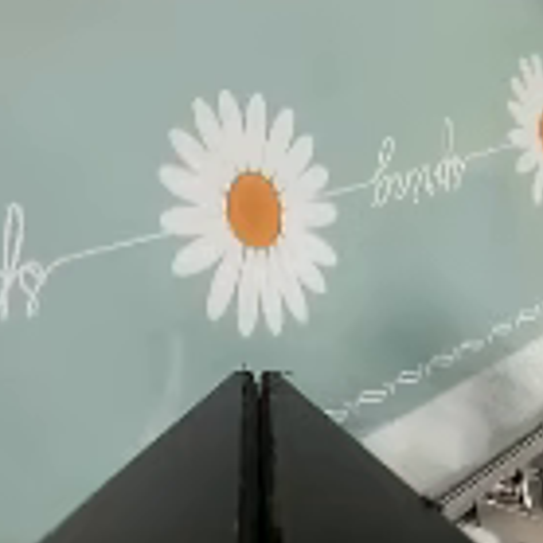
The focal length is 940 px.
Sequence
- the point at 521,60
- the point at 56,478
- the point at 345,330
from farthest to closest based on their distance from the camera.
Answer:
the point at 521,60, the point at 345,330, the point at 56,478

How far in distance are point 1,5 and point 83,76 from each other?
4.5cm

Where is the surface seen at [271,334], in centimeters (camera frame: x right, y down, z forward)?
(0.0, 3.1, 46.6)

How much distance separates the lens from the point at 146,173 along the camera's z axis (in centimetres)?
42.3

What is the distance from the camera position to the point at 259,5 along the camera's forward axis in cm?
48.7

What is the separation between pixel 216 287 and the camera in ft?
1.457

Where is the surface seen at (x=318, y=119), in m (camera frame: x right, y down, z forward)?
(0.025, -0.083, 0.509)

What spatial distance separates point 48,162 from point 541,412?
1.303 feet

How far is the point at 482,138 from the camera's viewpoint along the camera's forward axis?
2.046 ft

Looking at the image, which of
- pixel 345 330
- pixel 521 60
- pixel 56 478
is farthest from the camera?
pixel 521 60

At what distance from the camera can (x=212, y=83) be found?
0.458 meters

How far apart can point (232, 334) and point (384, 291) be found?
0.120 meters

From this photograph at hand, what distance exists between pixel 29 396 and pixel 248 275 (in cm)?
13.2

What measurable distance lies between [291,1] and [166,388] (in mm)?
223

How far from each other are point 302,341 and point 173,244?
93 millimetres

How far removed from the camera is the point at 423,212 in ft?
1.860

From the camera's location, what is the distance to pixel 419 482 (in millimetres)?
537

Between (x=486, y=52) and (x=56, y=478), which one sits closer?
(x=56, y=478)

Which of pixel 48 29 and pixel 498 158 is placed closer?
pixel 48 29

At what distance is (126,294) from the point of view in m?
0.407

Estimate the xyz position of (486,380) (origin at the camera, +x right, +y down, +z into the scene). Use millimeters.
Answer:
(136, 69, 595)

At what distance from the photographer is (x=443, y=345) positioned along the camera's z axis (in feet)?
1.858
